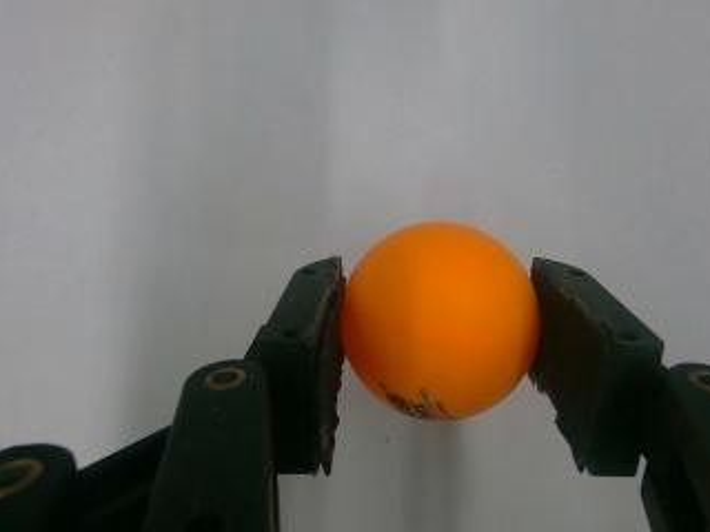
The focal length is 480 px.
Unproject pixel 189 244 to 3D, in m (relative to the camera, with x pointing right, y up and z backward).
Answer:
(-0.058, 0.007, -0.176)

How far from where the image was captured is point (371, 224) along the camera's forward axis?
0.546 ft

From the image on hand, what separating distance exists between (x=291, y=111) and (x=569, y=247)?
10.8 cm

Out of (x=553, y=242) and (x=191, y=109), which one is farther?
(x=191, y=109)

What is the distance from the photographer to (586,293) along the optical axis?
0.078m

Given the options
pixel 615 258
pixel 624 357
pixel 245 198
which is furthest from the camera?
pixel 245 198

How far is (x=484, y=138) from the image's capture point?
0.164 metres

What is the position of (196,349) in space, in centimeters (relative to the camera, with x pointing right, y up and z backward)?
(-5.4, -2.9, -17.1)

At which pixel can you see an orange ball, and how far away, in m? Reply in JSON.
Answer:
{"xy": [440, 322], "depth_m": 0.075}

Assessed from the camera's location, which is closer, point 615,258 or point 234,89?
point 615,258

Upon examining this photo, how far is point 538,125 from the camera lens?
0.162 metres

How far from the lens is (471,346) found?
74 millimetres

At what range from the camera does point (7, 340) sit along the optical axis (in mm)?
182

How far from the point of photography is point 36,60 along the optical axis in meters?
0.197

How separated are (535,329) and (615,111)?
0.114 metres

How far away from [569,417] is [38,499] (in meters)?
0.071

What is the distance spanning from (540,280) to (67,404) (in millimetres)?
166

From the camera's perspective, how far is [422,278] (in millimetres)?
79
